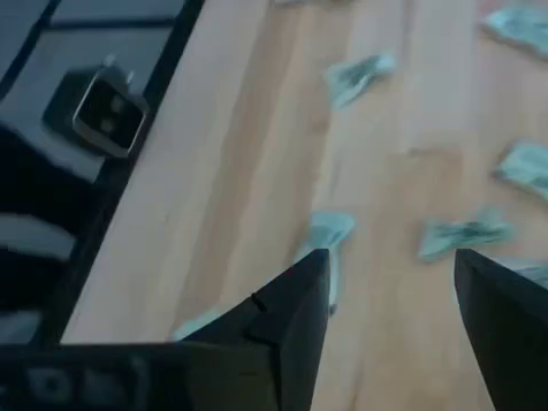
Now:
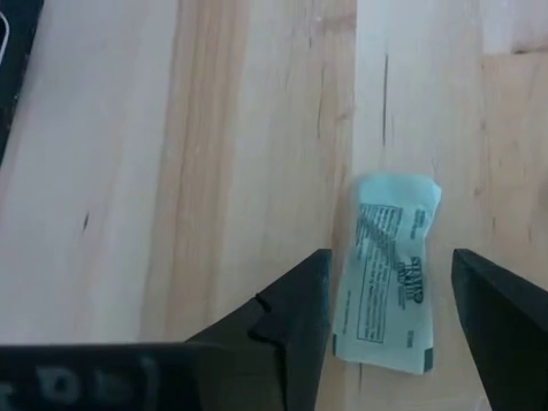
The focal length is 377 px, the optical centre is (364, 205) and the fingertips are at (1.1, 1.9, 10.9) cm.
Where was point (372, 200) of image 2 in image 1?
[317, 223]
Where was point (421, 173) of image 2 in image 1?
[346, 212]
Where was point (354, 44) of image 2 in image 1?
[325, 141]
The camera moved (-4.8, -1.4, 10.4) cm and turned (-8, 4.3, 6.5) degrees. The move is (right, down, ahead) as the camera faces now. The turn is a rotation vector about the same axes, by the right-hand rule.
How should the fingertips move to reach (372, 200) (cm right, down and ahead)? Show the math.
In image 1: (317, 223)
Lens distortion: small
Corrected for the turn = (317, 223) rotated by (8, -4.3, -6.5) degrees = (287, 177)
Shift in x = 287 - 372 = -85 px
Pixels from centre = 287 - 364 = -77 px
Depth = (focal length * move right - pixels from centre * move ahead) / shift = (377 * (-4.8) - (-77) * 10.4) / (-85) = (-1809.6 - (-800.8)) / (-85) = -1008.8 / (-85) = 11.9 cm
Right of the camera = (x - centre x) * depth / focal length = (372 - 364) * 11.9 / 377 = 0.3 cm
Down from the camera = (y - centre y) * depth / focal length = (200 - 205) * 11.9 / 377 = -0.2 cm
Offset = (right, down, depth) - fingertips = (0.3, -0.2, 11.9) - (1.1, 1.9, 10.9) = (-0.8, -2.1, 1.0) cm
Is that point where the fingertips would close? no
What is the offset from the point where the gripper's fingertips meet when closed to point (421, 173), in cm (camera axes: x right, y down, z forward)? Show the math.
In image 1: (346, 212)
Lens distortion: small
Corrected for the turn = (346, 212) rotated by (8, -4.3, -6.5) degrees = (315, 163)
Shift in x = 315 - 421 = -106 px
Pixels from centre = 315 - 364 = -49 px
Depth = (focal length * move right - pixels from centre * move ahead) / shift = (377 * (-4.8) - (-49) * 10.4) / (-106) = (-1809.6 - (-509.6)) / (-106) = -1300 / (-106) = 12.3 cm
Right of the camera = (x - centre x) * depth / focal length = (421 - 364) * 12.3 / 377 = 1.9 cm
Down from the camera = (y - centre y) * depth / focal length = (173 - 205) * 12.3 / 377 = -1.0 cm
Offset = (right, down, depth) - fingertips = (1.9, -1.0, 12.3) - (1.1, 1.9, 10.9) = (0.8, -2.9, 1.4) cm
Is that point where the fingertips would close? no
